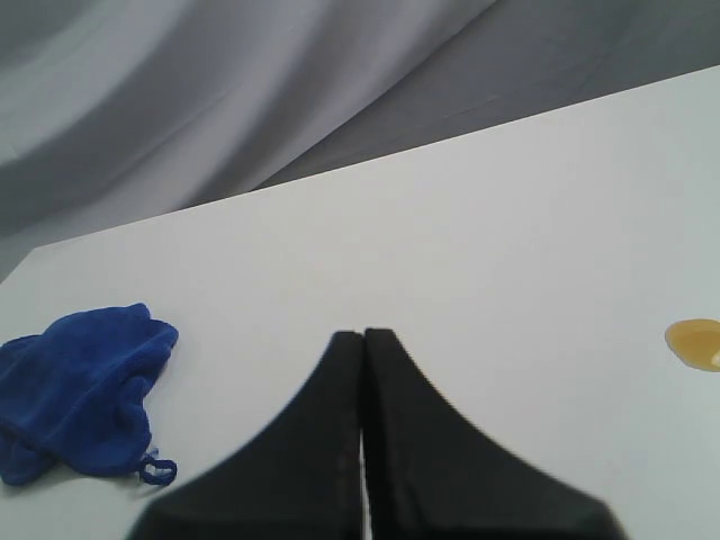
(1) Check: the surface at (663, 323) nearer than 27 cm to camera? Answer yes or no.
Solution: no
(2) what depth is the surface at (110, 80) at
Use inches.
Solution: 39.8 in
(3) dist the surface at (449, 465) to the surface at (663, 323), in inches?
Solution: 12.6 in
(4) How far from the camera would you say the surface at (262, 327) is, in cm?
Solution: 44.7 cm
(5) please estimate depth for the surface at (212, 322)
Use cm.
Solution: 47.2 cm
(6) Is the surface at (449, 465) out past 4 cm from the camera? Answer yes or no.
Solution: yes
